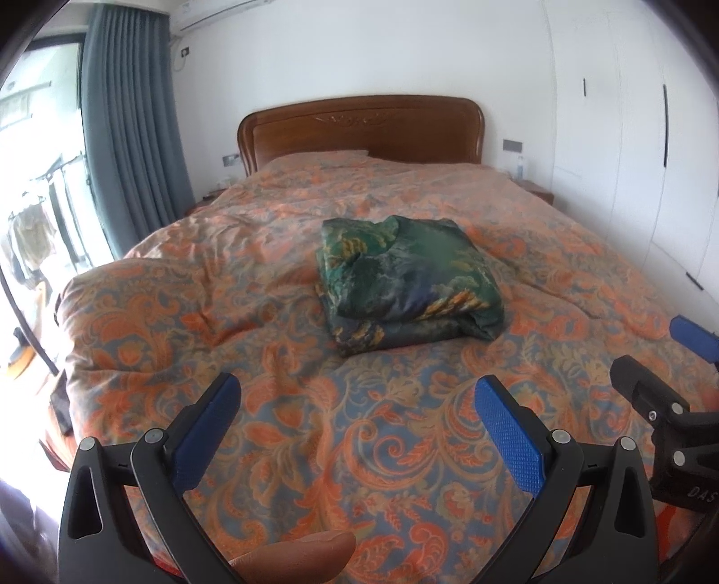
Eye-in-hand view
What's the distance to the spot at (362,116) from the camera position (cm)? About 158 centimeters from the camera.
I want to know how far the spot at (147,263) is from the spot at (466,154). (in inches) They're about 77 inches apart.
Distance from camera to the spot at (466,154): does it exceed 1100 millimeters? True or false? True
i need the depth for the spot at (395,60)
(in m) I'd estimate 1.41 meters.
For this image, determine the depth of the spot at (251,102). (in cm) The spot at (251,102) sits about 160 centimeters away.
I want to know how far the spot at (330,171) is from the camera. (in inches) About 52 inches.
